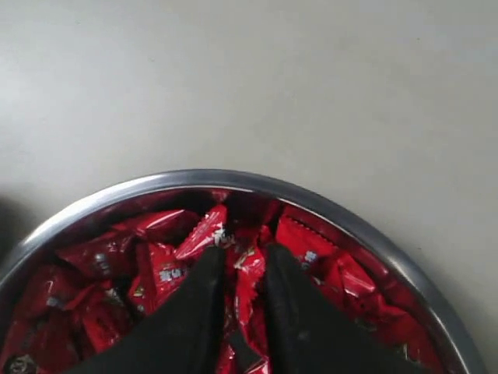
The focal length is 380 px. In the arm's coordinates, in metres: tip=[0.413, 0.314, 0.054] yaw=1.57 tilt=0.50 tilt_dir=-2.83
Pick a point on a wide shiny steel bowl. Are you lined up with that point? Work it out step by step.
Wide shiny steel bowl: at (83, 218)
Where the gripper would land: (257, 260)
Gap right in the image ≈ -0.078 m
Gap up in the image ≈ 0.015 m
Image right, in the arm's axes = (cos(yaw), sin(yaw)) = (cos(1.57), sin(1.57)) = (0.001, 1.000)
Image up, in the arm's axes = (-sin(yaw), cos(yaw)) = (-1.000, 0.001)
Move = gap right × image right + gap up × image up = -0.078 × (0.001, 1.000) + 0.015 × (-1.000, 0.001) = (-0.015, -0.078) m
New position = tip + move = (0.413, 0.314) + (-0.015, -0.078) = (0.398, 0.236) m
Distance to move = √((-0.015)² + (-0.078)²) = 0.079 m
Lined up (within 0.02 m)? 0.079 ≥ 0.02, so no
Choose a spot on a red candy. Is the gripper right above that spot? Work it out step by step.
Red candy: at (106, 257)
Where the gripper would land: (257, 260)
Gap right in the image ≈ -0.071 m
Gap up in the image ≈ -0.002 m
Image right, in the arm's axes = (cos(yaw), sin(yaw)) = (cos(1.57), sin(1.57)) = (0.001, 1.000)
Image up, in the arm's axes = (-sin(yaw), cos(yaw)) = (-1.000, 0.001)
Move = gap right × image right + gap up × image up = -0.071 × (0.001, 1.000) + (-0.002) × (-1.000, 0.001) = (0.002, -0.071) m
New position = tip + move = (0.413, 0.314) + (0.002, -0.071) = (0.415, 0.243) m
Distance to move = √(0.002² + (-0.071)²) = 0.071 m
Lined up (within 0.02 m)? 0.071 ≥ 0.02, so no
